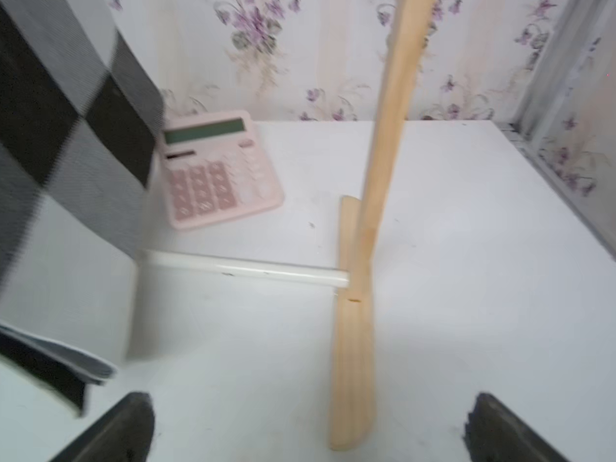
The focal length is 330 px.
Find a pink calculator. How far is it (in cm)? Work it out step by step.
Position in the image: (222, 183)
Opposite edges: (162, 177), (267, 156)
Size in pixels = sqrt((267 - 162)^2 + (177 - 156)^2) = 107 px
Physical size: about 12.1 cm
Depth = focal length * physical size / size in pixels = 330 * 12.1 / 107 = 37.3 cm
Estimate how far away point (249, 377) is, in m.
0.236
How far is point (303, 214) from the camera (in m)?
0.359
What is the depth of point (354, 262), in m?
0.239
